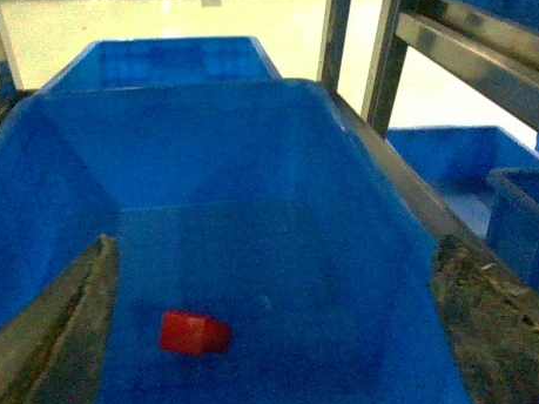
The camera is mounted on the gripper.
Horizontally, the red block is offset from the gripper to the left.
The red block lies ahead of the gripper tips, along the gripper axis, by 19 cm.
